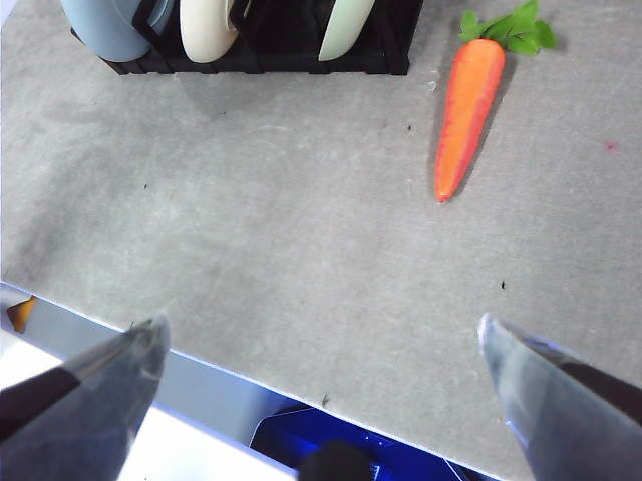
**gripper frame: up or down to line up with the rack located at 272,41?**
up

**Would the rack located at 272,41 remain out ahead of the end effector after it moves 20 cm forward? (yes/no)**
yes

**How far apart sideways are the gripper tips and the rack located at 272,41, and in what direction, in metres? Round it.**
0.06 left

